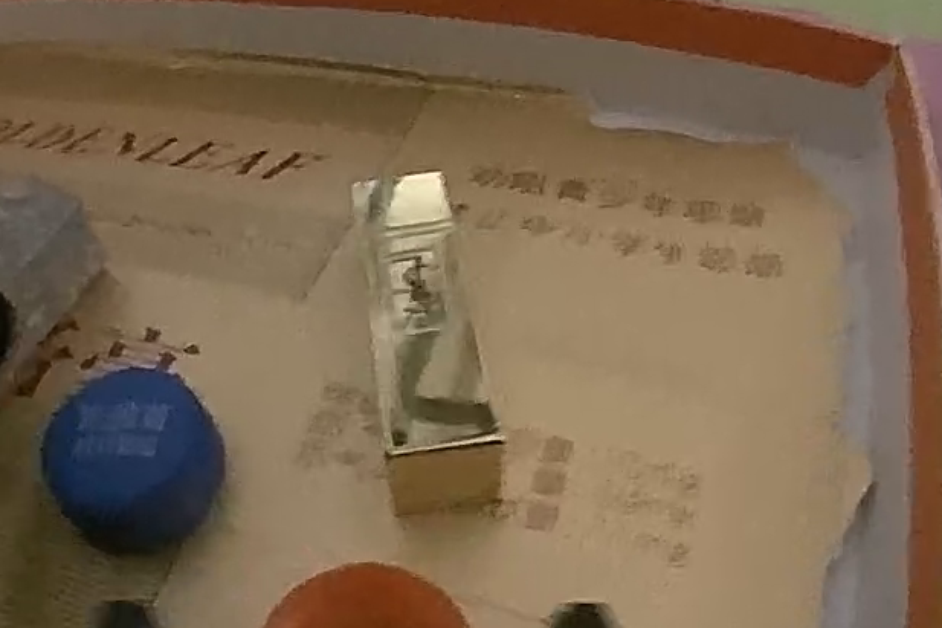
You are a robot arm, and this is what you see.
> Which side edge of the image, left or right, would the blue cap at (129, 453) reach if pushed sideways along the longest route out? Answer in JSON.
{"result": "right"}
> Which way should the gripper drift, left or right, to steer clear of the blue cap at (129, 453)? Answer in JSON.
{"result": "right"}
